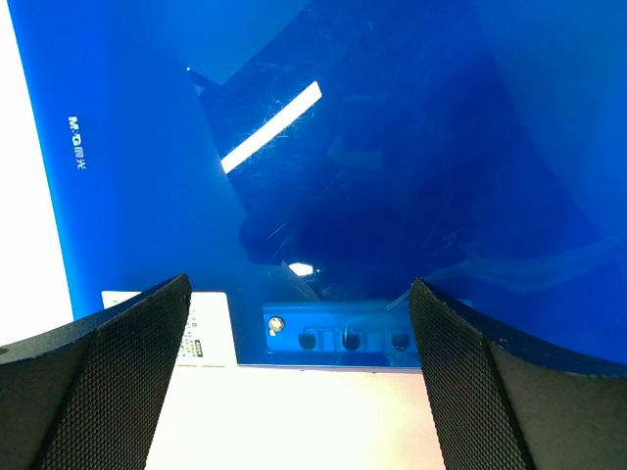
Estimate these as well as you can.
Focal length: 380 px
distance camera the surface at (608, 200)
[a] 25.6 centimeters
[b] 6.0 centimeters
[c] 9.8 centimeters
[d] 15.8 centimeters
d
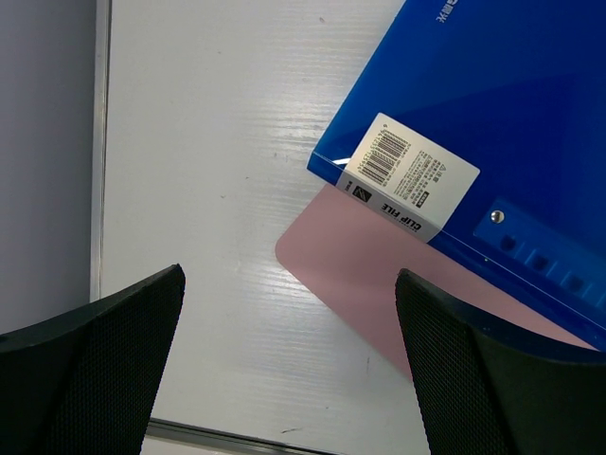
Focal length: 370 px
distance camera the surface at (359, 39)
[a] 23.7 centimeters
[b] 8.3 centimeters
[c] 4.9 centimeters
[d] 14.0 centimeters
a
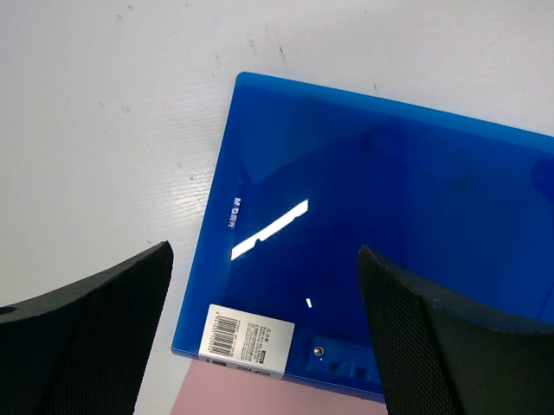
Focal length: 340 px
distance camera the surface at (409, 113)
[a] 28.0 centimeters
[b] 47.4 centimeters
a
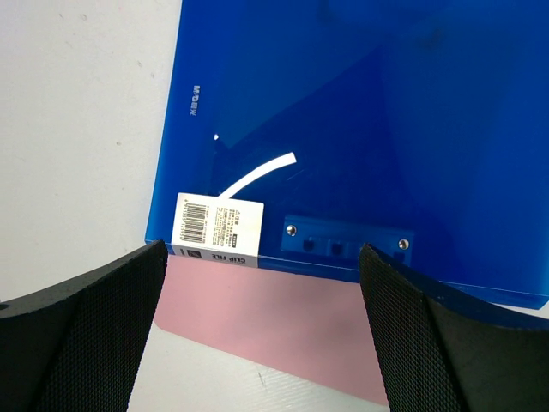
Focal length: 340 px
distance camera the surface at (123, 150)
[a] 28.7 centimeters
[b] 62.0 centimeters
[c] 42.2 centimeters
a
